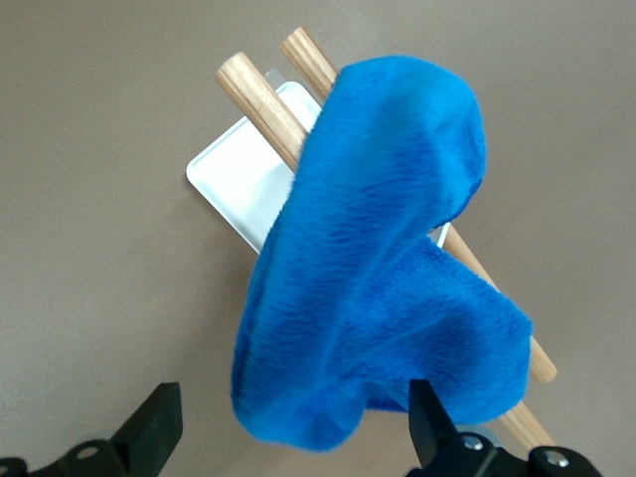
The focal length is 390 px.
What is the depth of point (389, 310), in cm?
13.9
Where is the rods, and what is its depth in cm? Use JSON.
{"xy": [261, 101], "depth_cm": 14.5}
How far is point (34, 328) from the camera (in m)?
0.242
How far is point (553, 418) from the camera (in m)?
0.351
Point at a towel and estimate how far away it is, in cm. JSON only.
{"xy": [377, 288], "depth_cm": 13.8}
